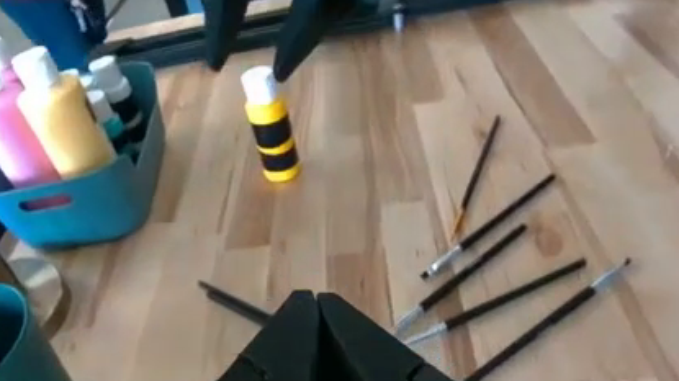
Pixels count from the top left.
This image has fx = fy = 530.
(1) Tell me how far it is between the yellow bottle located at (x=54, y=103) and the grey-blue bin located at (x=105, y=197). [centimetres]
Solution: Approximately 8.2 cm
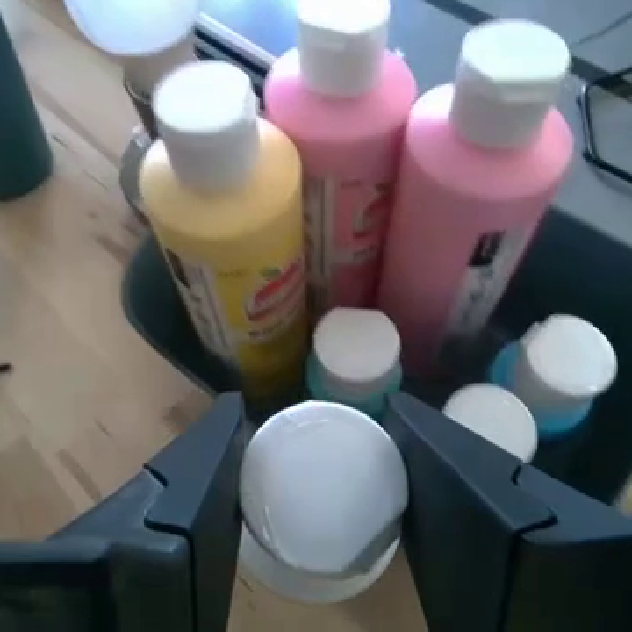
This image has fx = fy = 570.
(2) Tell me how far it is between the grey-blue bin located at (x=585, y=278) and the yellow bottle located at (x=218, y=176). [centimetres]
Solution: Approximately 16.7 cm
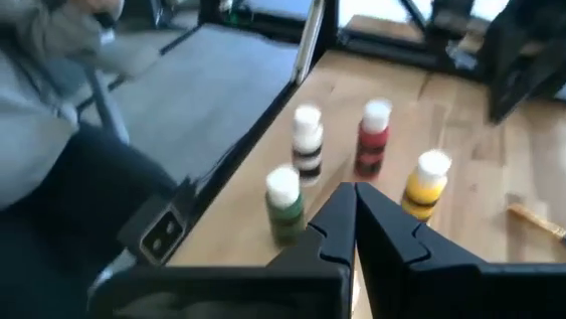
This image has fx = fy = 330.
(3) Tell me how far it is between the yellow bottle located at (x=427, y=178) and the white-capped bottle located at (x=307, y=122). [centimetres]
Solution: Approximately 12.5 cm
